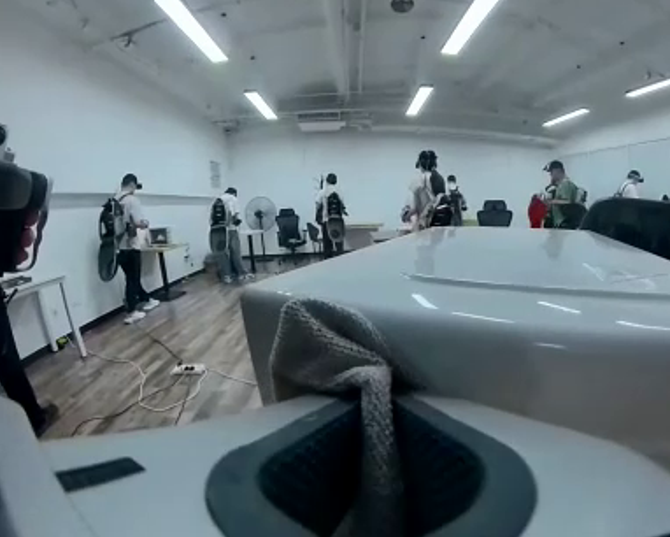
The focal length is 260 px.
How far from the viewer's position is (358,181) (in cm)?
506.0

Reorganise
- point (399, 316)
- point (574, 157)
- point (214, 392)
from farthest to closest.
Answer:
point (574, 157) > point (214, 392) > point (399, 316)

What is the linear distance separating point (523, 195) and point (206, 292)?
6.006m

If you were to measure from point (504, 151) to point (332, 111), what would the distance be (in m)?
3.530

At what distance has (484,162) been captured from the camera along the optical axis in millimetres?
4506

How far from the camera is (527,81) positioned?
3156 millimetres

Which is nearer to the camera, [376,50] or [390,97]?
[376,50]

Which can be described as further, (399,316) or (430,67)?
(430,67)

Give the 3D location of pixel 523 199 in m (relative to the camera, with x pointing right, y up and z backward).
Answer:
(3.820, 1.426, -4.466)

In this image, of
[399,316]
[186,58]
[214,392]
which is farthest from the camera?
[186,58]

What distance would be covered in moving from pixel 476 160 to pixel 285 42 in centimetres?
397.7

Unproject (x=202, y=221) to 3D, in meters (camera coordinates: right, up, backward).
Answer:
(-2.511, 0.847, -4.859)

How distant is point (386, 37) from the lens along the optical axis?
2.811 meters

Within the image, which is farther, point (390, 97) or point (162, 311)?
point (390, 97)

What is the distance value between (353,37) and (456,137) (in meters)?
2.857

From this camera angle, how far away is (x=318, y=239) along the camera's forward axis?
5236 mm

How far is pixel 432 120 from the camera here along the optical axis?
176.69 inches

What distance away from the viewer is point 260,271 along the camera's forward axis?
4.722 m

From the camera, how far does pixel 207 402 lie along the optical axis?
1.518 meters

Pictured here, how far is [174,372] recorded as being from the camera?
1808 millimetres

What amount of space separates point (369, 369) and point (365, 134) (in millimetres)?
5516

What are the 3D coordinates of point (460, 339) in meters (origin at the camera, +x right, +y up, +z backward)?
(0.049, -0.029, -0.097)

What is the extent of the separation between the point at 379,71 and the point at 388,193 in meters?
2.244
